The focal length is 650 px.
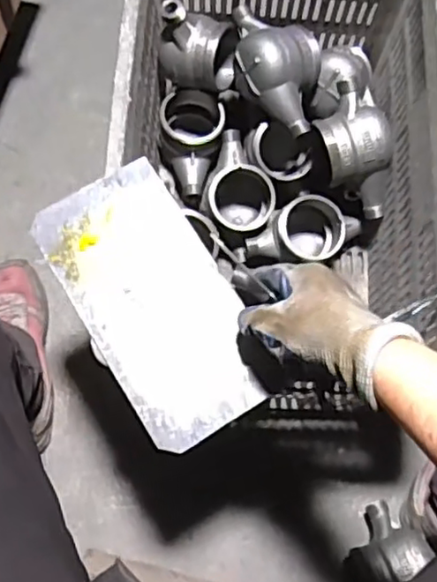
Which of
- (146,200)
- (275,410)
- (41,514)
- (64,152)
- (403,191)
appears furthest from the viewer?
(64,152)

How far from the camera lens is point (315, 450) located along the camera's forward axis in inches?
30.38

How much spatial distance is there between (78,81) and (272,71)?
307mm

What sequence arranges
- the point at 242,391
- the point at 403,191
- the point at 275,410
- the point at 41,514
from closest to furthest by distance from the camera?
the point at 41,514 → the point at 242,391 → the point at 403,191 → the point at 275,410

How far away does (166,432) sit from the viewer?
19.96 inches

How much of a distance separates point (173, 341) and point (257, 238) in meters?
0.277

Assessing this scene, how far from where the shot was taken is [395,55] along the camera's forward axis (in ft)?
2.501

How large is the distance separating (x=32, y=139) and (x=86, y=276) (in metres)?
0.400

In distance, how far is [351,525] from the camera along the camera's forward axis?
74.1 centimetres

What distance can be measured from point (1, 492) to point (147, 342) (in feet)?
0.628

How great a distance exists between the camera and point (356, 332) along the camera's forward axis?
15.67 inches

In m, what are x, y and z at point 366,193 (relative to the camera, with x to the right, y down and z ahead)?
(0.176, -0.116, 0.764)

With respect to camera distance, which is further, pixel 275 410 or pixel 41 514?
pixel 275 410

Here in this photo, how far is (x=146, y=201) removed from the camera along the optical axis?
1.856ft

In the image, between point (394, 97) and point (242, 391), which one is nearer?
point (242, 391)

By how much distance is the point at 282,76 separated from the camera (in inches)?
28.17

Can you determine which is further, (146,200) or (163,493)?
(163,493)

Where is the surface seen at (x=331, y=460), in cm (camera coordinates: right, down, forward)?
(13.6, 20.4, 76.6)

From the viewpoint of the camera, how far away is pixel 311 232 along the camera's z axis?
2.648 feet

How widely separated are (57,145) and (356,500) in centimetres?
59.2

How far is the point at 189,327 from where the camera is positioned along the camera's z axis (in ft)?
1.756

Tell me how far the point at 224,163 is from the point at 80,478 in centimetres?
41.4

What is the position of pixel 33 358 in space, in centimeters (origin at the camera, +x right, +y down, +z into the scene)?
(-18.9, 7.0, 67.0)
